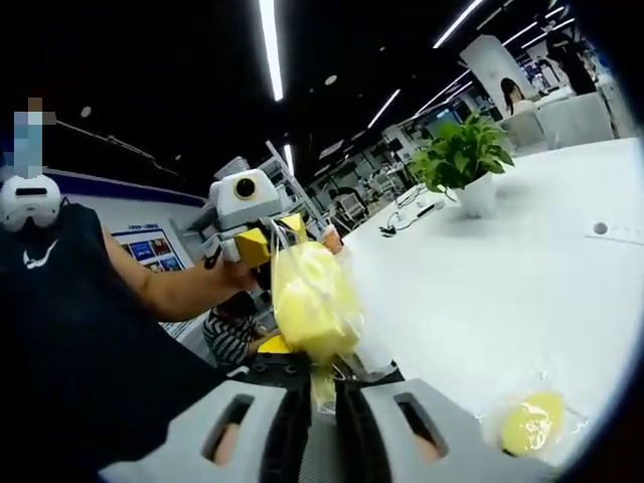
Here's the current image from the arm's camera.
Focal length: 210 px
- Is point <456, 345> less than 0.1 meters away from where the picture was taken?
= no
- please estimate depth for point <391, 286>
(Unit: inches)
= 24.0
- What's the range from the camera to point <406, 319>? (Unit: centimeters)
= 43.6
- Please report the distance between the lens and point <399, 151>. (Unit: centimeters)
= 495.0
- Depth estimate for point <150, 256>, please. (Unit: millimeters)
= 1521
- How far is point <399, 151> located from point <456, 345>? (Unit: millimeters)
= 5561
